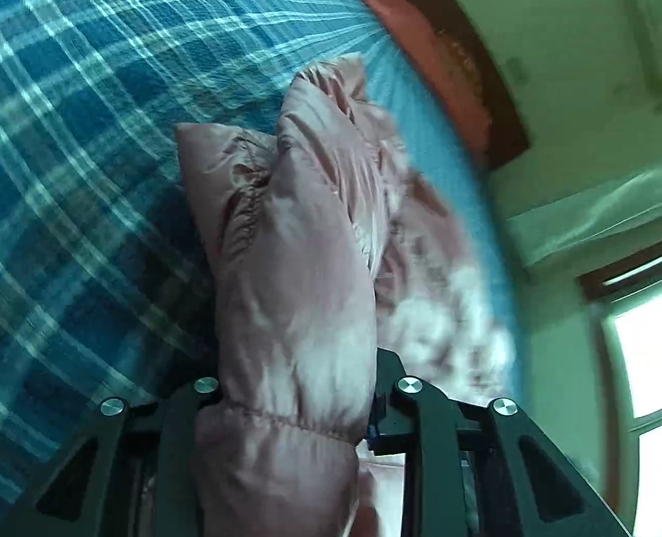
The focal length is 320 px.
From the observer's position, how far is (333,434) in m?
0.072

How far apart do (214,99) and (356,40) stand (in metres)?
0.448

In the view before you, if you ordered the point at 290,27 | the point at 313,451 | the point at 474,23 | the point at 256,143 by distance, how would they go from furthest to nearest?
the point at 474,23 > the point at 290,27 > the point at 256,143 > the point at 313,451

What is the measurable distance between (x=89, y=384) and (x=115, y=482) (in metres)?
0.047

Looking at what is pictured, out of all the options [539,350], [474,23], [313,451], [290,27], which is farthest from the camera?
[474,23]

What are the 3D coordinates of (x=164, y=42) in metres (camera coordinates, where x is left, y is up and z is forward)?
(0.096, 0.132, 0.132)

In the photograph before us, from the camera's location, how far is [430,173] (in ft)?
1.668

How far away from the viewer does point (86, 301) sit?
84mm

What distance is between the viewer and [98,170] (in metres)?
0.096

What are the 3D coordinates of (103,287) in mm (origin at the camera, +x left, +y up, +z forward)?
(80, -8, 90)

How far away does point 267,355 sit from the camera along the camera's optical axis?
0.076 m

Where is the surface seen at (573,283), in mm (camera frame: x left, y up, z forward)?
(-982, -75, 1006)

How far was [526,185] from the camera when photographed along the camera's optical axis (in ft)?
5.129

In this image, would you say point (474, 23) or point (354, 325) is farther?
point (474, 23)

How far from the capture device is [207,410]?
7.0 cm

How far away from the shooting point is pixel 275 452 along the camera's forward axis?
63 mm

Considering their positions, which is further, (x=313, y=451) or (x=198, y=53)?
(x=198, y=53)

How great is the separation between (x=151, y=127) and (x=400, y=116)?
0.453 metres

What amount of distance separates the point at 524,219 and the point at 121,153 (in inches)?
48.03

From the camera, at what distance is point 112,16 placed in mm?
102

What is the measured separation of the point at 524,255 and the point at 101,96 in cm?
120.0

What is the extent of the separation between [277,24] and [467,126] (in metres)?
1.302
